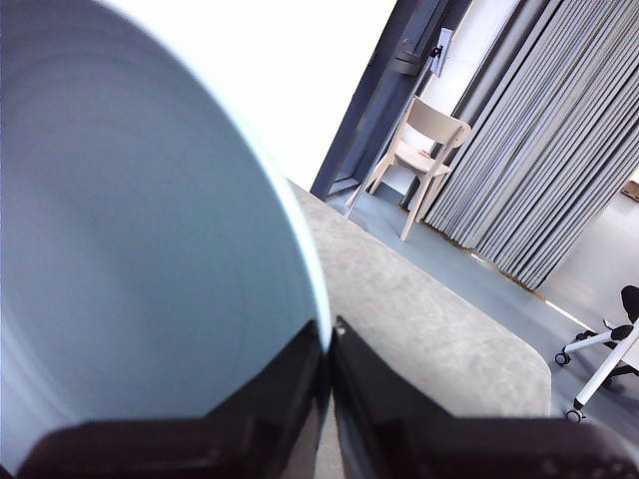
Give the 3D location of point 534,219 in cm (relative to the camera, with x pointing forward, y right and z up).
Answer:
(313.5, 142.8, 14.6)

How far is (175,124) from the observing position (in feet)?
0.448

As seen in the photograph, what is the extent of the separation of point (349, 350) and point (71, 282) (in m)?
0.122

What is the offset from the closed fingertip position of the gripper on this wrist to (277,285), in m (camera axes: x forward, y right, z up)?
(0.009, -0.016, 0.013)

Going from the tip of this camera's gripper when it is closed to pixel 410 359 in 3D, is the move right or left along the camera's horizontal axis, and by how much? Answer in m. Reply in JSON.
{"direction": "right", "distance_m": 0.112}

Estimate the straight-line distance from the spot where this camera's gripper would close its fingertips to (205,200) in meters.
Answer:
0.056

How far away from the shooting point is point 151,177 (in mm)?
146

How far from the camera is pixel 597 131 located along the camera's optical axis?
113.44 inches

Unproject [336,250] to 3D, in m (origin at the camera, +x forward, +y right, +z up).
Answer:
(0.767, 0.017, -0.018)

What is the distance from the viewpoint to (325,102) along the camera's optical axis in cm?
140.4

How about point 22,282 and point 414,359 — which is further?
point 414,359

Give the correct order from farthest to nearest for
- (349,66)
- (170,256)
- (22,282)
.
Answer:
1. (349,66)
2. (22,282)
3. (170,256)

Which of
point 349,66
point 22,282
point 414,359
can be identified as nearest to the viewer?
point 22,282

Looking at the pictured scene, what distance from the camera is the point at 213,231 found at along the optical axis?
0.145m

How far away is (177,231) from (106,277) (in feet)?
0.133

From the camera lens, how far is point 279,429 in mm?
73

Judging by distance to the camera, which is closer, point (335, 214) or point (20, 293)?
point (20, 293)

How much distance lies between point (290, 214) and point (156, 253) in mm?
62

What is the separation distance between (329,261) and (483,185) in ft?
9.139

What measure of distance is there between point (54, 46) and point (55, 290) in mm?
89

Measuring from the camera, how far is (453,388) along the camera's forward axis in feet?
1.953

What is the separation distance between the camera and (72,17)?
131 mm

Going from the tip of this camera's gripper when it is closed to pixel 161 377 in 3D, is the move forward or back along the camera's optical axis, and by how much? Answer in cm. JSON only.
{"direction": "forward", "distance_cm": 4.1}

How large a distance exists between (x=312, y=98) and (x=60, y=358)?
1214 millimetres

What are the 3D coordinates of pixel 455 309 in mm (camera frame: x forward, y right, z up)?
(778, 220, -120)

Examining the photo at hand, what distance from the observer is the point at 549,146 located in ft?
9.914

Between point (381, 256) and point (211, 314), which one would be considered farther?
point (381, 256)
